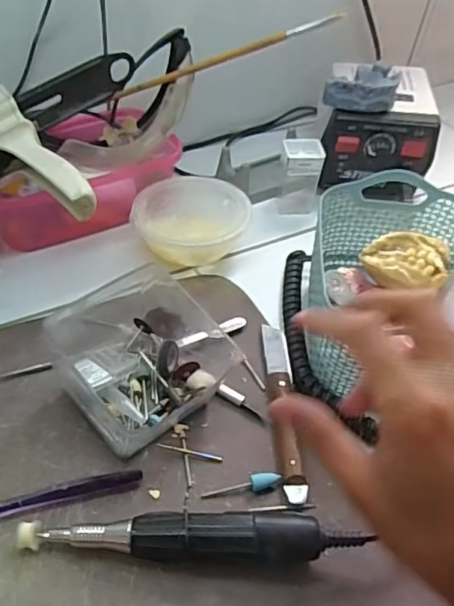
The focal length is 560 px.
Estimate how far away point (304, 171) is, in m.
0.528
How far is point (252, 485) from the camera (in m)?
0.350
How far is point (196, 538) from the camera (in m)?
0.308
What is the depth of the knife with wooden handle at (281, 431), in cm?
39.5
